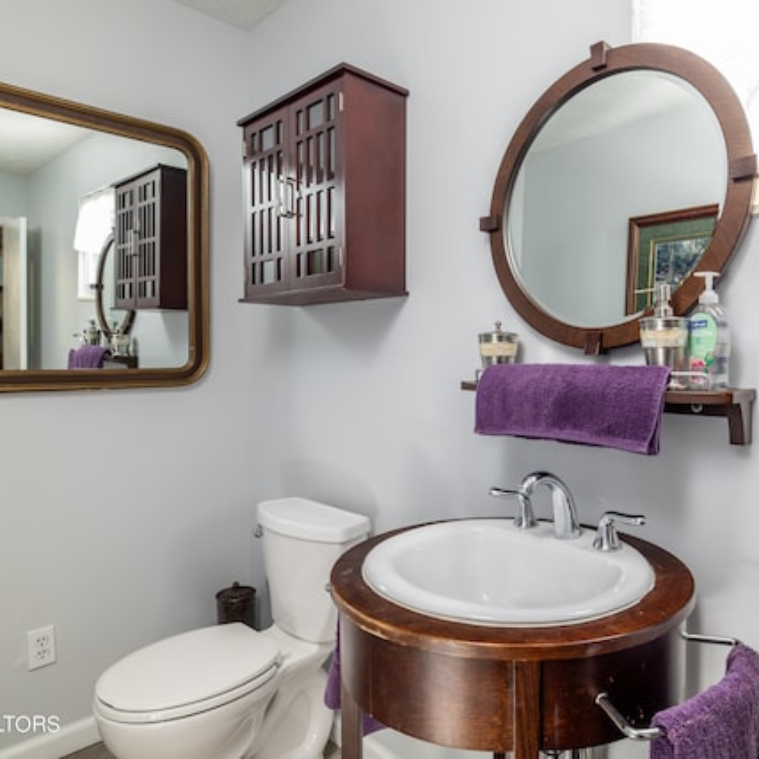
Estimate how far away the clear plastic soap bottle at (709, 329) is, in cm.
109.9
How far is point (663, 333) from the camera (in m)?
1.121
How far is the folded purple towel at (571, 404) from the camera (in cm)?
115.3
